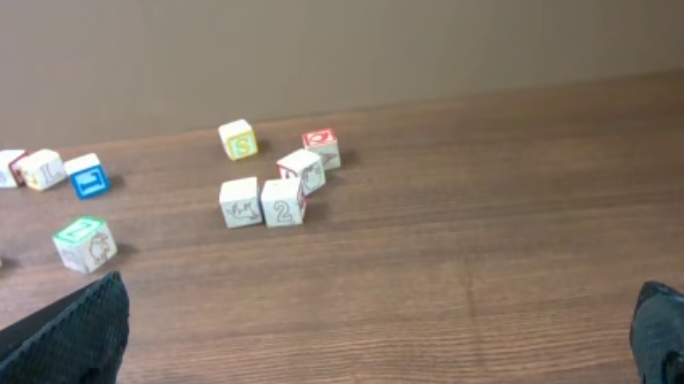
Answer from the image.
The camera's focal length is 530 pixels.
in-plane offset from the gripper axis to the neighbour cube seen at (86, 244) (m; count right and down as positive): [-0.232, 0.190]
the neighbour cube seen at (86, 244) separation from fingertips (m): 0.393
